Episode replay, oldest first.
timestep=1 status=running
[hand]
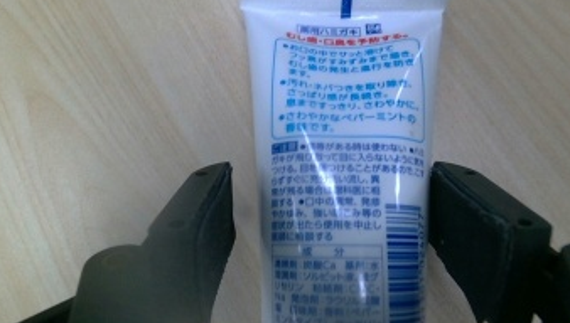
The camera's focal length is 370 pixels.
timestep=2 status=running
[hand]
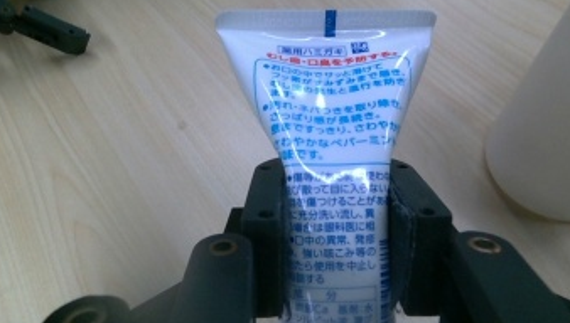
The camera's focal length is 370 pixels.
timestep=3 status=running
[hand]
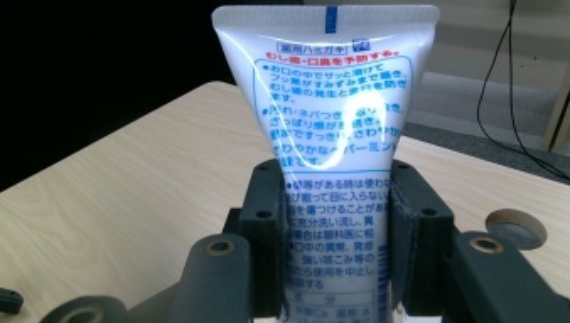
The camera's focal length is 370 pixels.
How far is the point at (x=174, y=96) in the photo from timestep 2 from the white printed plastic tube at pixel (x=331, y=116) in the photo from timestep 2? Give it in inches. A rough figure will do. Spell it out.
Seven inches.
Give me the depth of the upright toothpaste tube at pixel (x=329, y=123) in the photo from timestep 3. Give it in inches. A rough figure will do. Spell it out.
Four inches.
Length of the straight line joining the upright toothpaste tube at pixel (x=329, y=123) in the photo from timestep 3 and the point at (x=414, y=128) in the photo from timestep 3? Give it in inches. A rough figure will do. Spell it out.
Sixty inches.
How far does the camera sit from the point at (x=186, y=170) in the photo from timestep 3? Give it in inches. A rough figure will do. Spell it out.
Nineteen inches.
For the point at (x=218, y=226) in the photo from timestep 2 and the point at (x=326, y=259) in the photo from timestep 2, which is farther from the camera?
The point at (x=218, y=226) in the photo from timestep 2.
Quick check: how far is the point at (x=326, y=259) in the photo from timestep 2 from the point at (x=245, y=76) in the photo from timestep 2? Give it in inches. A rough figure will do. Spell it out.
Two inches.
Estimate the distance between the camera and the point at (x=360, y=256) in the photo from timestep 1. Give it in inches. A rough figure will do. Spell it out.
Three inches.
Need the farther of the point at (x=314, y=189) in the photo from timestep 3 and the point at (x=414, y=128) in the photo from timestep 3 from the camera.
The point at (x=414, y=128) in the photo from timestep 3.
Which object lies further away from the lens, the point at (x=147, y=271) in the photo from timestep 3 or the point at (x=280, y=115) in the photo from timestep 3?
The point at (x=147, y=271) in the photo from timestep 3.
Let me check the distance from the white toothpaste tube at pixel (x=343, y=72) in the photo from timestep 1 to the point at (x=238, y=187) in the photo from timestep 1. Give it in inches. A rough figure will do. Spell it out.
Two inches.
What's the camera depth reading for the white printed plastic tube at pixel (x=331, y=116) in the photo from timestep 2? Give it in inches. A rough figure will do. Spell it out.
Four inches.
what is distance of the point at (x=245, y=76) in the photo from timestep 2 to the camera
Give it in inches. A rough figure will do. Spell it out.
Four inches.
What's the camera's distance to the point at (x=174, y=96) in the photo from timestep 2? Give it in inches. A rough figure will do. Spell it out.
Ten inches.
